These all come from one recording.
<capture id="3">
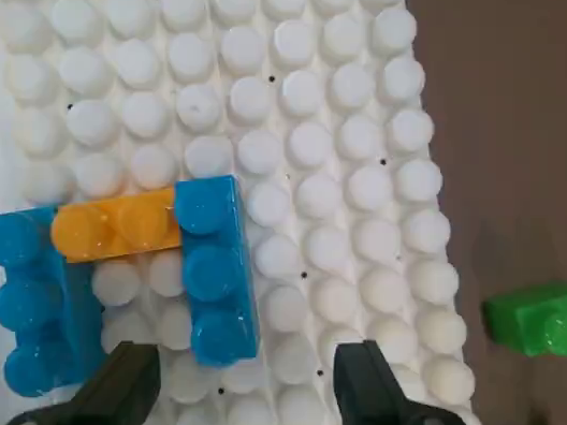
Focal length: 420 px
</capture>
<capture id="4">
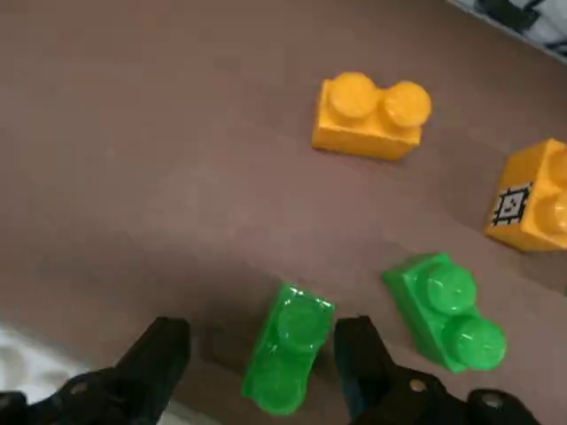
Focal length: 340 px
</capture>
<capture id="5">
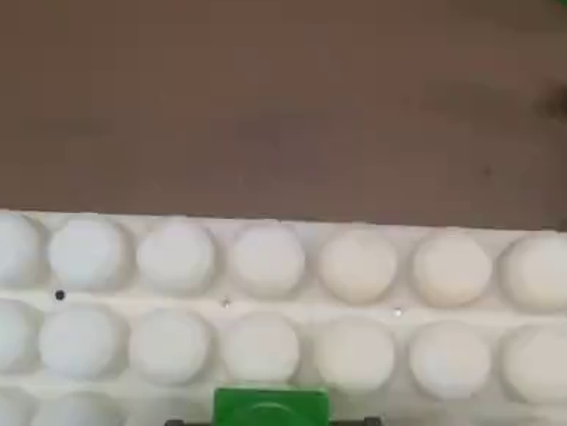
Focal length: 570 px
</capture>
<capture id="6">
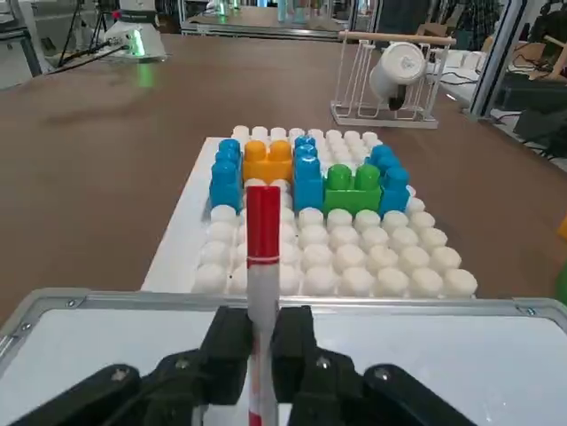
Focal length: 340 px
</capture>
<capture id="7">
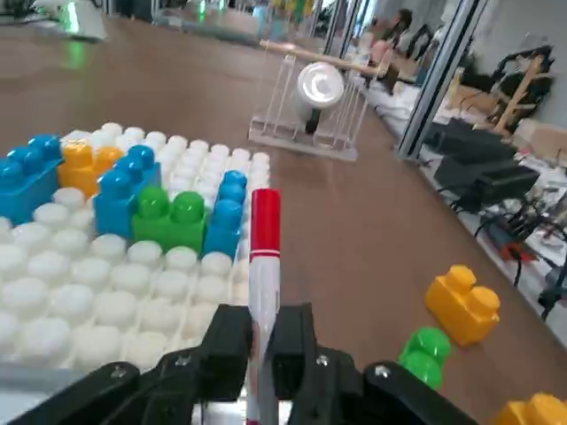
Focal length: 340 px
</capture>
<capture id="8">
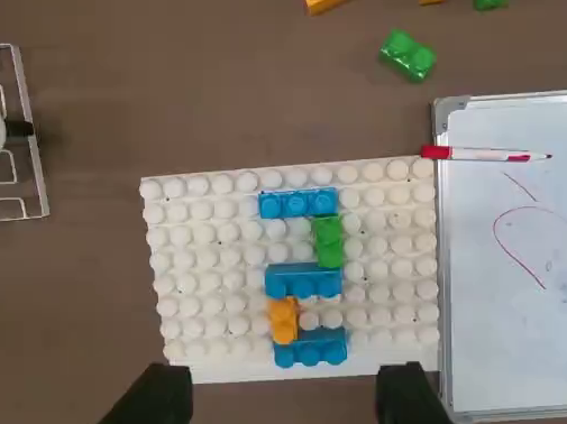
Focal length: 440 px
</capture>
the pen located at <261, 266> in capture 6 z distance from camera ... 128 mm
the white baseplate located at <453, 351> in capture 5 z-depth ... 183 mm
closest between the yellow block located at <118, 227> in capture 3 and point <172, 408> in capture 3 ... the yellow block located at <118, 227> in capture 3
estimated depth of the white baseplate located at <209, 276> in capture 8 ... 576 mm
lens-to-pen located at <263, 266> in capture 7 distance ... 134 mm
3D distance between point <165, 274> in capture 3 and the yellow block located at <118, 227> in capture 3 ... 52 mm
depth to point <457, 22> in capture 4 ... 262 mm
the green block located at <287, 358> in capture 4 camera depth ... 172 mm
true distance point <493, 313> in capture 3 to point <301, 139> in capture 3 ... 181 mm
